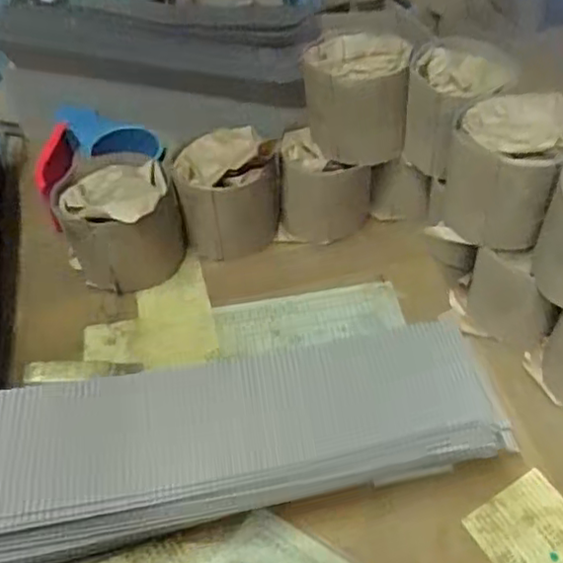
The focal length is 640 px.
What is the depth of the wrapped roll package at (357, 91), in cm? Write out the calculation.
Endpoints: (359, 32), (359, 165)
Real size: about 12.9 cm
Size in the image = 165 - 32 = 133 px
Depth = focal length * real size / size in the image = 640 * 12.9 / 133 = 62.1 cm
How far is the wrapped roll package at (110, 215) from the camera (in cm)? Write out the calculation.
Endpoints: (118, 152), (118, 293)
Real size: about 13.9 cm
Size in the image = 293 - 152 = 141 px
Depth = focal length * real size / size in the image = 640 * 13.9 / 141 = 63.1 cm
